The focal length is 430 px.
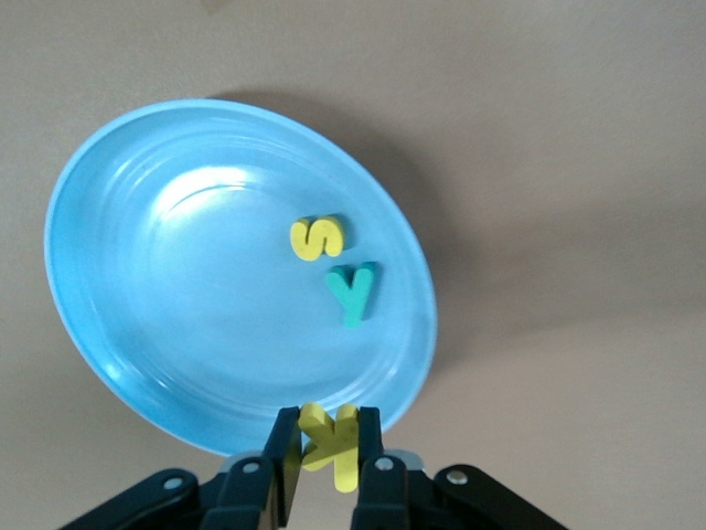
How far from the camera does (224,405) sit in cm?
26.0

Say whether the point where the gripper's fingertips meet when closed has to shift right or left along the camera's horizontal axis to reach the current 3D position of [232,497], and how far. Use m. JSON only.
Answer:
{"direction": "left", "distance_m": 0.019}

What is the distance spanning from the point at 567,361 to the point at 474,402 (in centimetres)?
5.4

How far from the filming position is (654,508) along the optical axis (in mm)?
248

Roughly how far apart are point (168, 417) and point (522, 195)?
23.2 cm

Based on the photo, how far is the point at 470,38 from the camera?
16.7 cm

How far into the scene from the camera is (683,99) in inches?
6.42

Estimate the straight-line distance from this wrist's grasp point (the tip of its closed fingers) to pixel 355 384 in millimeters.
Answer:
72

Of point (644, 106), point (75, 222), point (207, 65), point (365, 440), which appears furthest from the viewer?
point (75, 222)

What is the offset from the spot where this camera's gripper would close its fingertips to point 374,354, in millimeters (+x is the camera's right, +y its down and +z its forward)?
(20, -17, 62)

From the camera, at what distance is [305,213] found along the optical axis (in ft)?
0.672

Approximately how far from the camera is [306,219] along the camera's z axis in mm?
205

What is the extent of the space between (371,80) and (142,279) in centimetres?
16.1

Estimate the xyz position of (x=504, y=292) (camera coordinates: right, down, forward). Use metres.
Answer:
(0.072, 0.011, 0.208)

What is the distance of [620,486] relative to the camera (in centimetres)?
24.5

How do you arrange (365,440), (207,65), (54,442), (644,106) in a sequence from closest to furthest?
(365,440)
(644,106)
(207,65)
(54,442)

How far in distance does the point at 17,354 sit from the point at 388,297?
0.854ft

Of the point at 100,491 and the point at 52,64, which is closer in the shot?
the point at 52,64

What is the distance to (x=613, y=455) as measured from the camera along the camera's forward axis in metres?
0.237

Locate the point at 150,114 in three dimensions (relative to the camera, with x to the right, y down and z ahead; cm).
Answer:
(-8.6, -6.5, 17.8)

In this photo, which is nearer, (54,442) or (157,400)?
(157,400)

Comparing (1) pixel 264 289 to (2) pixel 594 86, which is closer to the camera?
(2) pixel 594 86

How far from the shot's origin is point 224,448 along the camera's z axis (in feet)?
0.836

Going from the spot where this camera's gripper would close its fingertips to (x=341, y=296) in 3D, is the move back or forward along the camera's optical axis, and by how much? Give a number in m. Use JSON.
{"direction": "forward", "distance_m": 0.050}

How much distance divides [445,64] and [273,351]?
6.64 inches

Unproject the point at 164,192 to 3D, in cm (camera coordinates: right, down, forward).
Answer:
(-9.6, -3.9, 21.3)

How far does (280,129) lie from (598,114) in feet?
0.425
